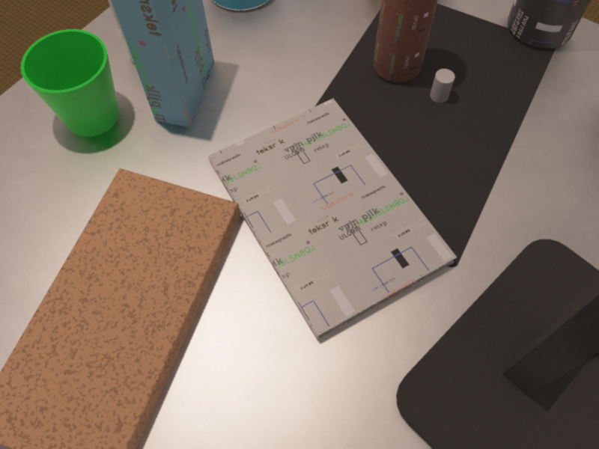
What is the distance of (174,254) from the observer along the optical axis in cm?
51.0

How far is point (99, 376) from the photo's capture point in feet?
1.506

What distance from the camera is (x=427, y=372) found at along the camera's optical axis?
47.1 centimetres

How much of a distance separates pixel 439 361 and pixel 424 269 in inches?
3.22

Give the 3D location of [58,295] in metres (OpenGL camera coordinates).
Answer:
(-0.205, -0.060, -0.492)

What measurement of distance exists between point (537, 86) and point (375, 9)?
0.680 feet

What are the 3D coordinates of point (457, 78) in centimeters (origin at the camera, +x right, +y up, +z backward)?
(17.3, 15.9, -63.2)

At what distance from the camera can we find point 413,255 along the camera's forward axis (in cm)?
51.9

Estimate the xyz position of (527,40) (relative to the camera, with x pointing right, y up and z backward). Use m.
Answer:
(0.255, 0.205, -0.645)

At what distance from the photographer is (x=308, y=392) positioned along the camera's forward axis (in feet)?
1.556

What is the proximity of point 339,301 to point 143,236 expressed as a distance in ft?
0.605

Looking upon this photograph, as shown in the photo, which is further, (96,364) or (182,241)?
(182,241)

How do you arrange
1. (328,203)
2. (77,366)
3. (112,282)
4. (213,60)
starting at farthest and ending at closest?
(213,60), (328,203), (112,282), (77,366)

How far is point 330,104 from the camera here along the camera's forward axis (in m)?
0.602

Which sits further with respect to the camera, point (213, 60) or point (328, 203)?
point (213, 60)

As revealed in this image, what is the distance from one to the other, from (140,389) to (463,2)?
560 mm

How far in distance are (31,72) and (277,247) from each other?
289 mm

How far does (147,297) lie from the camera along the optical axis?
0.490 m

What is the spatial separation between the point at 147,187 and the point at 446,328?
30.1 centimetres

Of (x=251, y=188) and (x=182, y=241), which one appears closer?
(x=182, y=241)

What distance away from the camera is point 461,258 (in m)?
0.530

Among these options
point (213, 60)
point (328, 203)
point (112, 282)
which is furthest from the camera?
point (213, 60)

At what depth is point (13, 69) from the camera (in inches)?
62.42
